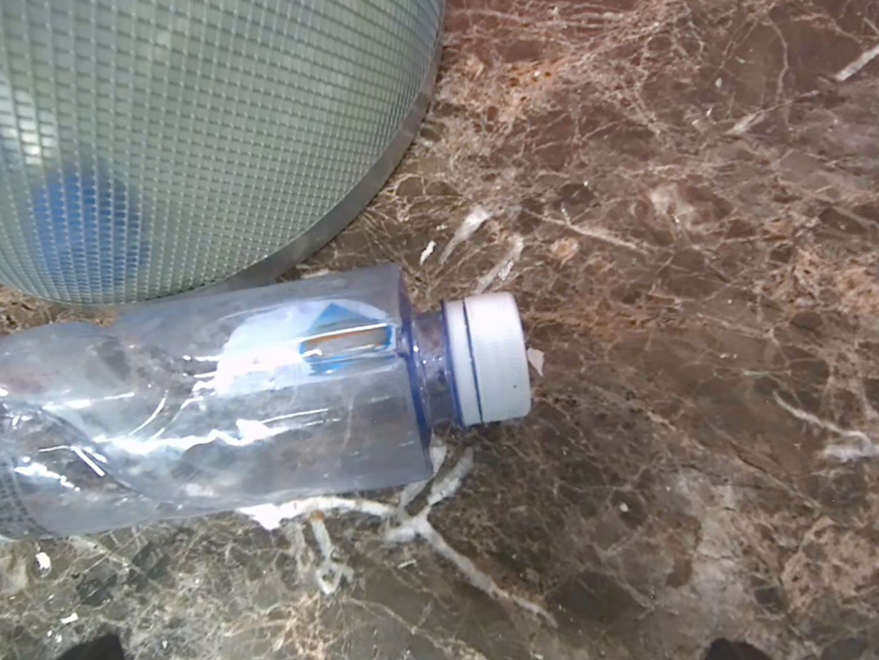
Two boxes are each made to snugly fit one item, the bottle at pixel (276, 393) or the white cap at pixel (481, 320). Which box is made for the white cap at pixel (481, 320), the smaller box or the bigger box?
the smaller box

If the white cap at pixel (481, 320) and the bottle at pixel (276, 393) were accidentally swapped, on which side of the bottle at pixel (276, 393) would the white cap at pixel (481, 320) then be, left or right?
left

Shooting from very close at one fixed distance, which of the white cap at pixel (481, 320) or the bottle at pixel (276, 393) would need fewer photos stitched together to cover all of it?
the white cap

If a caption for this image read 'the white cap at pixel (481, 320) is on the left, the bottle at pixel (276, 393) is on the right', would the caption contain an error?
yes

